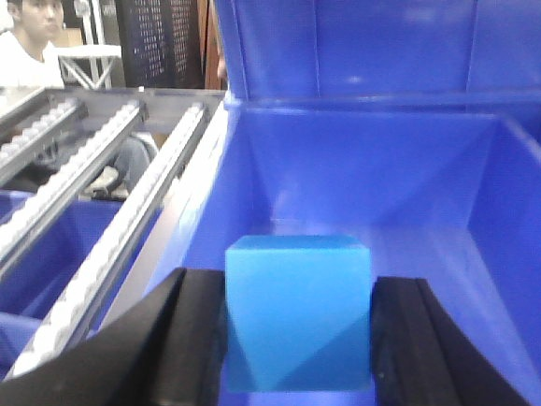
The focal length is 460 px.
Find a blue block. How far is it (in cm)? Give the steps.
Pixel: (297, 313)
Opposite edges: (228, 313), (368, 313)
Size in pixels = 368 - 228 = 140 px
Physical size ≈ 3.3 cm
Distance from the camera = focal length * physical size / size in pixels = 460 * 3.3 / 140 = 10.8 cm
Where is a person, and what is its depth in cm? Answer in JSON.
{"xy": [34, 42], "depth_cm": 175.1}
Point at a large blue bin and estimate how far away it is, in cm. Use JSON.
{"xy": [523, 235], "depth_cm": 48.8}
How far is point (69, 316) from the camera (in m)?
0.53
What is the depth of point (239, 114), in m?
0.59
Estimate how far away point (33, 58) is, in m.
1.77
